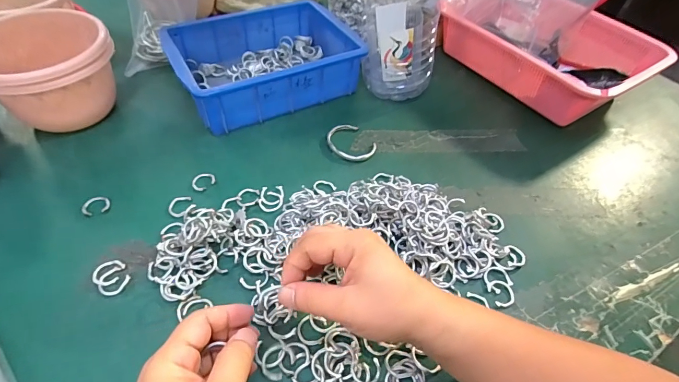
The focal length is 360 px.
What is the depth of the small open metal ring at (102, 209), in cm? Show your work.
Edge pixels: (80, 210), (111, 202)
Real span: about 3.4 cm
Span in the image = sqrt((111 - 80)^2 + (210 - 202)^2) = 32 px
Depth = focal length * real span / span in the image = 360 * 3.4 / 32 = 38.2 cm
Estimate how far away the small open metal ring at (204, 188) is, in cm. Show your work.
Edge pixels: (191, 182), (215, 182)
Real span: about 2.8 cm
Span in the image = 215 - 191 = 24 px
Depth = focal length * real span / span in the image = 360 * 2.8 / 24 = 42.0 cm
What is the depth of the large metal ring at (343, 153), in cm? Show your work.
Edge pixels: (332, 128), (369, 159)
Real span: about 6.2 cm
Span in the image = sqrt((369 - 332)^2 + (159 - 128)^2) = 48 px
Depth = focal length * real span / span in the image = 360 * 6.2 / 48 = 46.5 cm
